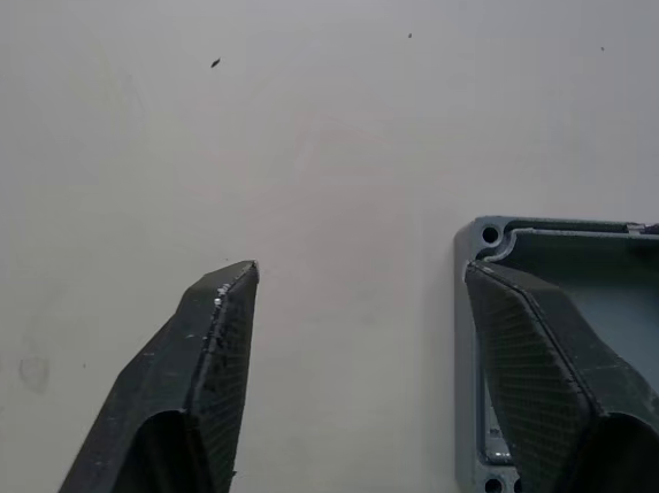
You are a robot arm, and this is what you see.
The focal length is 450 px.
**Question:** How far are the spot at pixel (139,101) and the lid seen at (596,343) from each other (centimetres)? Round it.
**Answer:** about 15 cm

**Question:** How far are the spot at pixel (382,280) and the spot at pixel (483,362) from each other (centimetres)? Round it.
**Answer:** about 5 cm

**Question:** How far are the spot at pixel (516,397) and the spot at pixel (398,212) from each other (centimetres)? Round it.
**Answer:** about 8 cm

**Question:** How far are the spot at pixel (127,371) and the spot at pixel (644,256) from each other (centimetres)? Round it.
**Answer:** about 14 cm

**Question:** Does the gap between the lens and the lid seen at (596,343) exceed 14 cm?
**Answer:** no

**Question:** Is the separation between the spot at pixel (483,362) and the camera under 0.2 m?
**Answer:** yes

